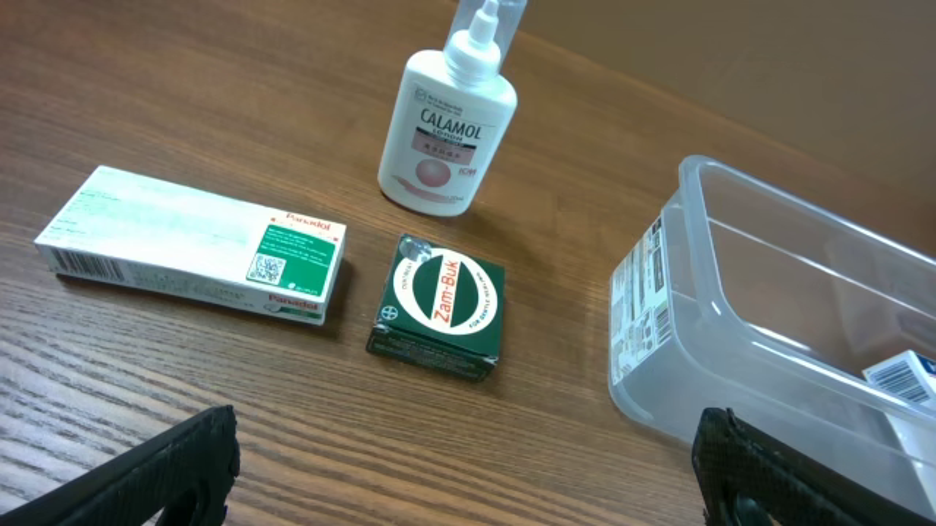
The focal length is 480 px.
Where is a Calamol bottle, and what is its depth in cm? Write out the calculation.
Position in the image: (457, 100)
Endpoints: (400, 91), (509, 119)
Span in the image = √((509 - 400)² + (119 - 91)²) = 113 px
Physical span ≈ 6.0 cm
Distance from the camera = focal length × physical span / span in the image = 480 × 6.0 / 113 = 25.5 cm
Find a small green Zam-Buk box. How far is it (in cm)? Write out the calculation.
Position in the image: (440, 314)
Endpoints: (383, 291), (501, 327)
Span in the image = √((501 - 383)² + (327 - 291)²) = 123 px
Physical span ≈ 6.1 cm
Distance from the camera = focal length × physical span / span in the image = 480 × 6.1 / 123 = 23.8 cm
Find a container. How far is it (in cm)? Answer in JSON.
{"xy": [768, 298], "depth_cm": 32.5}
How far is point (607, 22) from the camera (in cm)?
53.5
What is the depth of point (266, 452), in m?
0.194
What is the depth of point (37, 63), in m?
0.284
